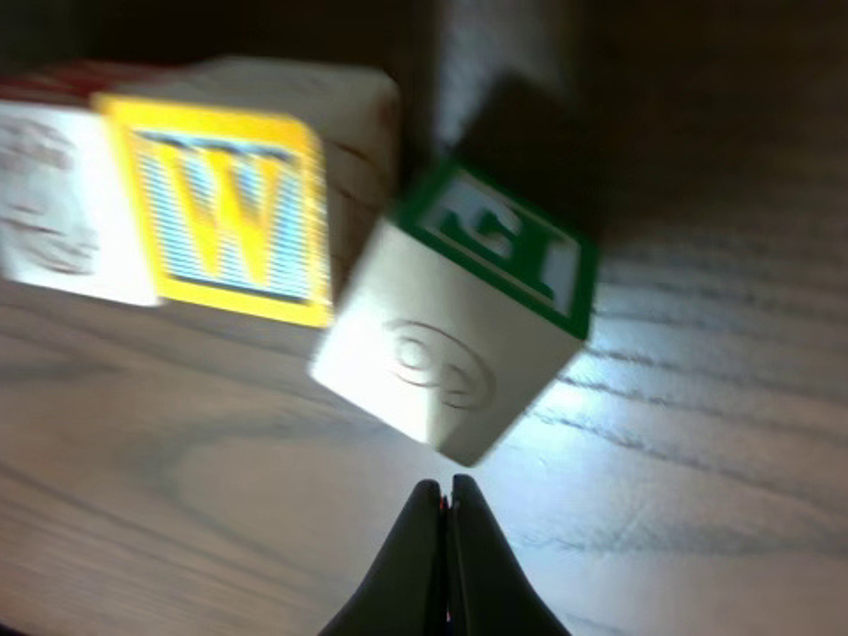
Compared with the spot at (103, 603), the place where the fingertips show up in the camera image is higher.
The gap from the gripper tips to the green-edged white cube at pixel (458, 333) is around 3.9 cm.
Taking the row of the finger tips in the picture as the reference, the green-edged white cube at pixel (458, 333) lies above it.
